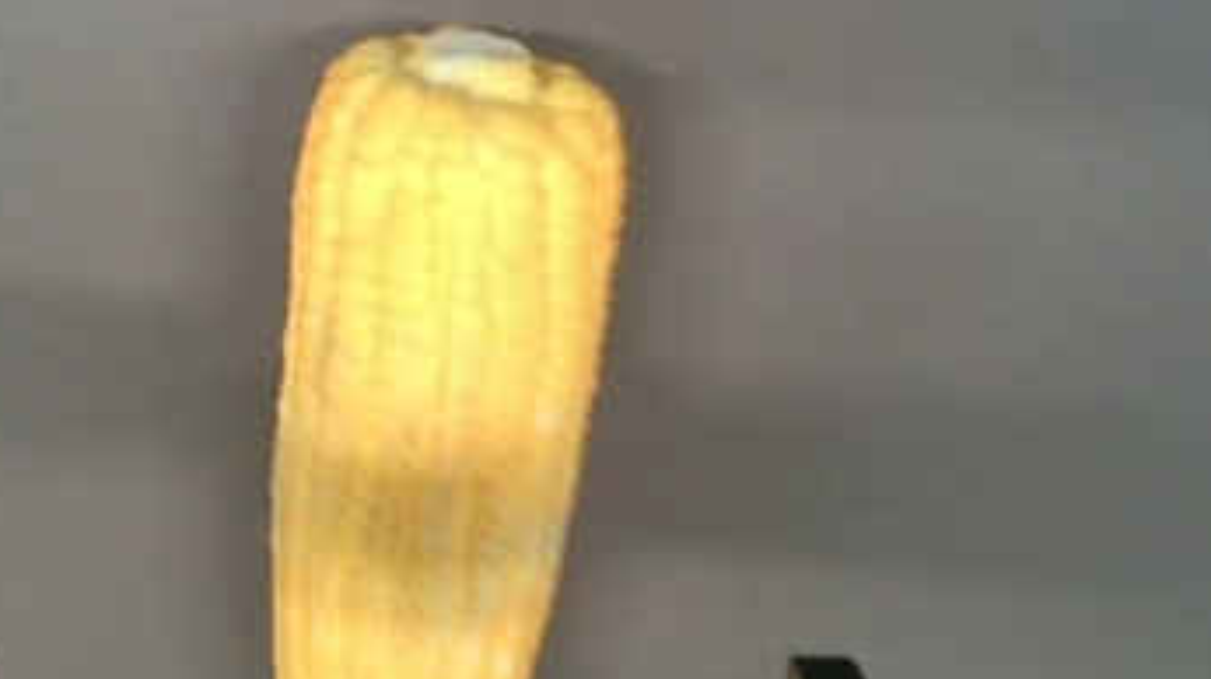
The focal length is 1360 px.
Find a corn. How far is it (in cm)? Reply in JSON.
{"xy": [460, 187], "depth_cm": 19.3}
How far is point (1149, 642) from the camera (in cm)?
25.8
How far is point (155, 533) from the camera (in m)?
0.259
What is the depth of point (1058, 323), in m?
0.238
